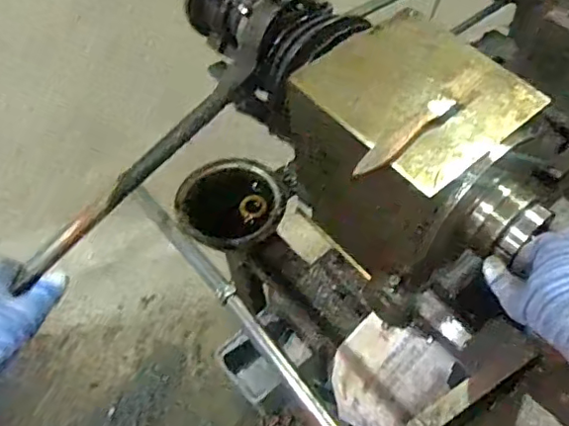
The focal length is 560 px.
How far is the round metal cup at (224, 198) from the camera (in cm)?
72.5
